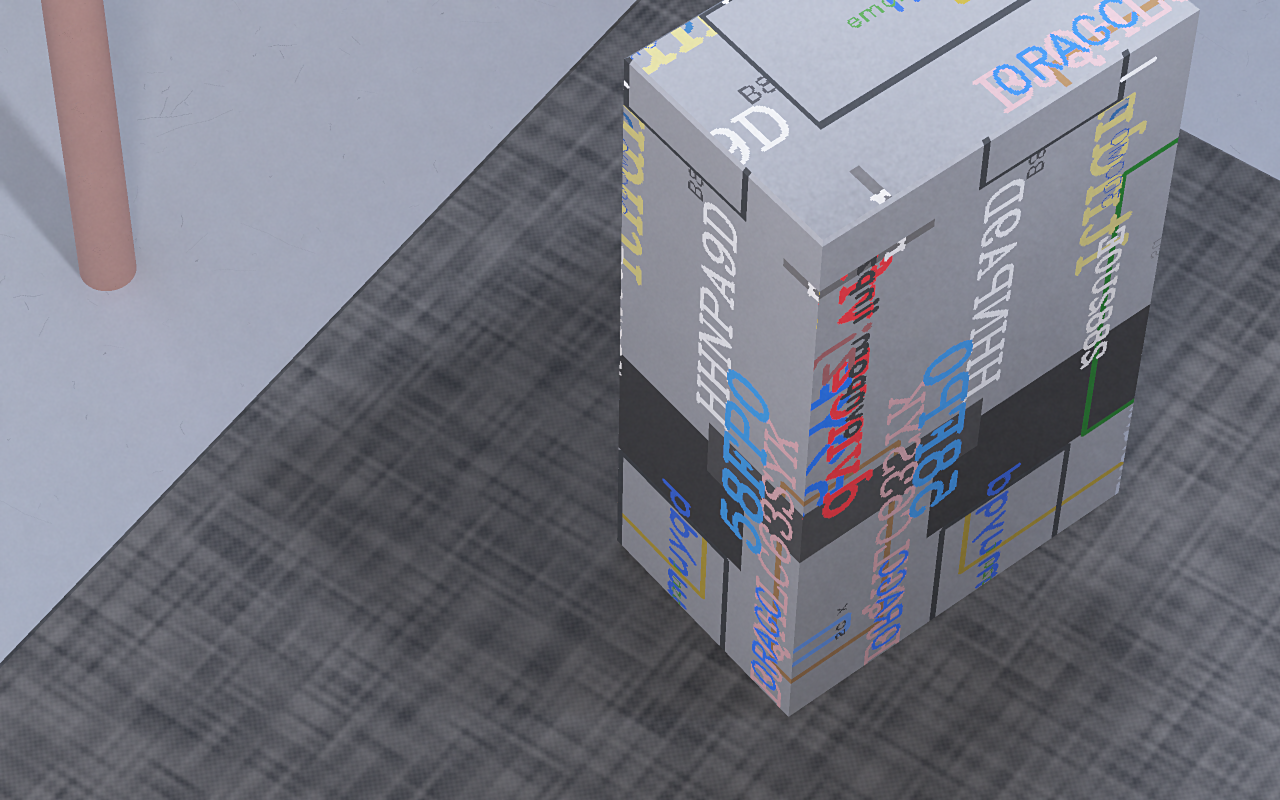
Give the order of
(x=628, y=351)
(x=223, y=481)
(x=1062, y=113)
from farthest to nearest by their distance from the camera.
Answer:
(x=223, y=481)
(x=628, y=351)
(x=1062, y=113)

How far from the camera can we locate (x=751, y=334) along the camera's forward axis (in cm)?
91.6

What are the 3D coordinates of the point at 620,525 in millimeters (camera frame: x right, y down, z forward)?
(-5, 29, 1027)

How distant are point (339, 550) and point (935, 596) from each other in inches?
5.48

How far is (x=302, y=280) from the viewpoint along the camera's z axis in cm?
216.6

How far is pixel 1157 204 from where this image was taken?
3.132ft

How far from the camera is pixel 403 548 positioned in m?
1.032

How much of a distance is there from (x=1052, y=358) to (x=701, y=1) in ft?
0.669

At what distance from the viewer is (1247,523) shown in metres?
1.039

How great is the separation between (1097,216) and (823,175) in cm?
8.6

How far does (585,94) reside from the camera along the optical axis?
111.7 centimetres

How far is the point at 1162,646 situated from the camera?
3.339ft

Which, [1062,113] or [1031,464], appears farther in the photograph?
[1031,464]

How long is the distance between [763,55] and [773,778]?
0.183 meters

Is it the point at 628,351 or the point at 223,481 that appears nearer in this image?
the point at 628,351

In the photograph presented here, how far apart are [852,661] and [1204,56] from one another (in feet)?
4.260

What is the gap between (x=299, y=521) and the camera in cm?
103.6

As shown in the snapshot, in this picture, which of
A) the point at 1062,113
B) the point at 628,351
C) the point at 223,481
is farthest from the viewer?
the point at 223,481

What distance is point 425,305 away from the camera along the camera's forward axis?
3.528 ft

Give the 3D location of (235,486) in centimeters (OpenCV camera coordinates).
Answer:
(-9.5, 2.0, 104.2)

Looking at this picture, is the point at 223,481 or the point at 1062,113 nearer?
the point at 1062,113

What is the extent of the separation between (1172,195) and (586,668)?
20.3cm

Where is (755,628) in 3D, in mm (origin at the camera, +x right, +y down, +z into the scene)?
(26, 51, 993)
